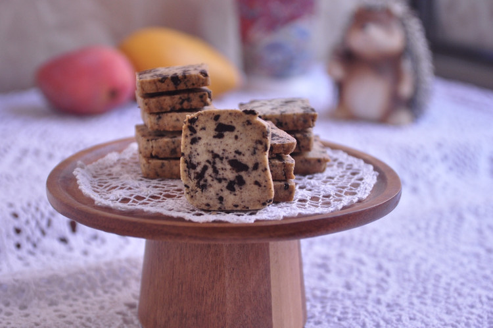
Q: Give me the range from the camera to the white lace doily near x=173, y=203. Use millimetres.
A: Estimated at 431 mm.
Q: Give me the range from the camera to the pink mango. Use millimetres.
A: Estimated at 758 mm.
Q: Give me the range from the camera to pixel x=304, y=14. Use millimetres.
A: Estimated at 904 mm.
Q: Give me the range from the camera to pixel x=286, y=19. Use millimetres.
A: Estimated at 899 mm.
